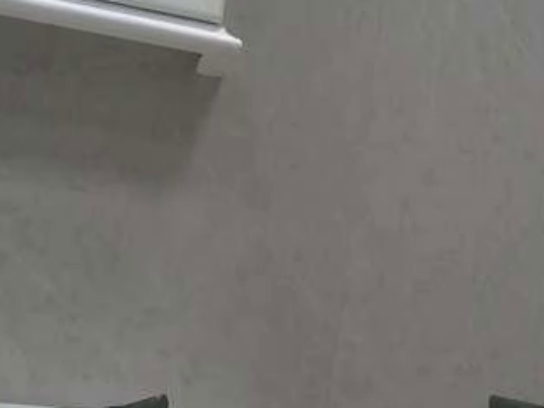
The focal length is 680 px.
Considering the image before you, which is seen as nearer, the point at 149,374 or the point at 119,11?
the point at 119,11

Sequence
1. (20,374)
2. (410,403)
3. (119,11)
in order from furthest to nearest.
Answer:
(410,403) → (20,374) → (119,11)

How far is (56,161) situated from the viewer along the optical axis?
69.2 centimetres

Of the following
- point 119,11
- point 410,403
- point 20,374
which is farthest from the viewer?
point 410,403

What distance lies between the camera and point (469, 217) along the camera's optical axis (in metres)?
0.777

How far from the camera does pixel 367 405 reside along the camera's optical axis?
757 mm

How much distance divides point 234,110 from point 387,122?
171 millimetres

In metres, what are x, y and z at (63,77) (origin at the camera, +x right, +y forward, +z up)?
(-0.208, 0.694, 0.125)

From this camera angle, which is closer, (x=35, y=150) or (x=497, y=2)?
(x=35, y=150)

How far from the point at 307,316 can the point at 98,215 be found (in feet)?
0.812

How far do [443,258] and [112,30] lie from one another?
0.431 m

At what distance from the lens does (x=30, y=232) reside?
0.687 meters

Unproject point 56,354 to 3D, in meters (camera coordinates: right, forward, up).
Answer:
(-0.220, 0.691, -0.155)

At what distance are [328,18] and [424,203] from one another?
9.03 inches

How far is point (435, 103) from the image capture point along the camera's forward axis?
2.526 ft

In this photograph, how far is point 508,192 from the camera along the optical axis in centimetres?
78.6

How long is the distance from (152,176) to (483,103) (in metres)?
0.383

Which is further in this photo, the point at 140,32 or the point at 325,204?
the point at 325,204

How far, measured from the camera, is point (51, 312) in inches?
27.17

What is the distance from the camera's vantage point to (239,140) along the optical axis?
728 mm

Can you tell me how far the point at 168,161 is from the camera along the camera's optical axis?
2.342 feet

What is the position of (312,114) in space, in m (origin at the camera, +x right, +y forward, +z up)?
(0.044, 0.744, 0.096)

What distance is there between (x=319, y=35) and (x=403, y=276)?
0.281 metres
